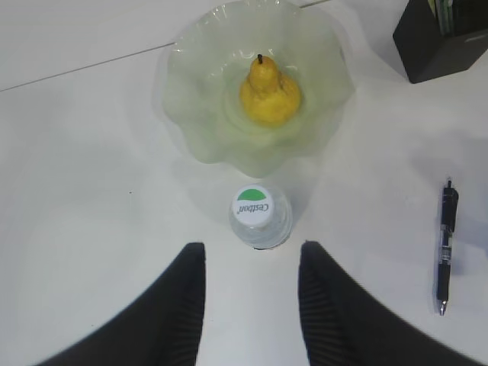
- width across the pear @ (269, 93): 73 mm
- distance the plate @ (199, 122) to the pear @ (269, 93): 97 mm
- the plate @ (199, 122) camera distance: 457 mm
